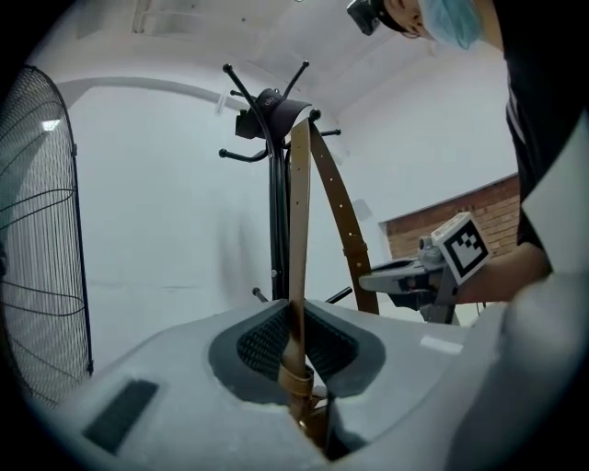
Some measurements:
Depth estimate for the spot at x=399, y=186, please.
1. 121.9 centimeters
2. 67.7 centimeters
1
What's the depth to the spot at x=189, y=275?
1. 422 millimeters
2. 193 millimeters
1
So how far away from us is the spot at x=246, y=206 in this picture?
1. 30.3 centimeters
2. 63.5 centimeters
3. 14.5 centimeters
2
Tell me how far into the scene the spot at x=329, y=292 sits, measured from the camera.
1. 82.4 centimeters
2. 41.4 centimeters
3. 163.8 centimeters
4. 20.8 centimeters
1
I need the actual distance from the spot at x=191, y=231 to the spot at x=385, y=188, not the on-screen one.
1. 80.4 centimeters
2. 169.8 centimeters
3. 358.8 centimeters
2
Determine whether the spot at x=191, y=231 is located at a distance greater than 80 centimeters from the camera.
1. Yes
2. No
2
